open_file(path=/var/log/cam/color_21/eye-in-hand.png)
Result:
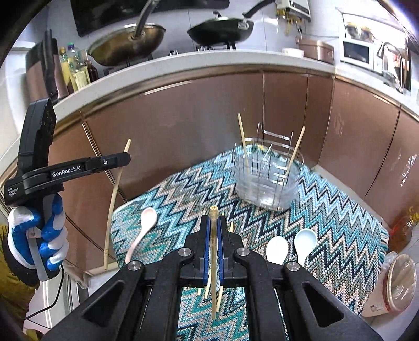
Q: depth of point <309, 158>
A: 0.915m
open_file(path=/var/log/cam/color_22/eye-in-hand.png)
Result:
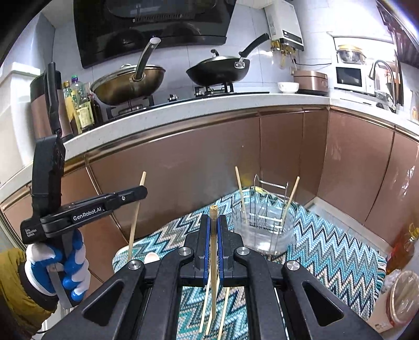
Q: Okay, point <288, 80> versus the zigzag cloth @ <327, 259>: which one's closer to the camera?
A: the zigzag cloth @ <327, 259>
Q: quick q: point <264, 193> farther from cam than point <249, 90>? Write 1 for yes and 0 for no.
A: 0
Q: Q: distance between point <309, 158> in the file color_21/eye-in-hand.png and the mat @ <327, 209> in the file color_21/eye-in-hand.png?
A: 0.710m
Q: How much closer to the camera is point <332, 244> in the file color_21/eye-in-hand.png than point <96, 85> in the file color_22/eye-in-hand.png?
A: 0.152m
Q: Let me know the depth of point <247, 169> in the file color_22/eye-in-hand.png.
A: 0.595m
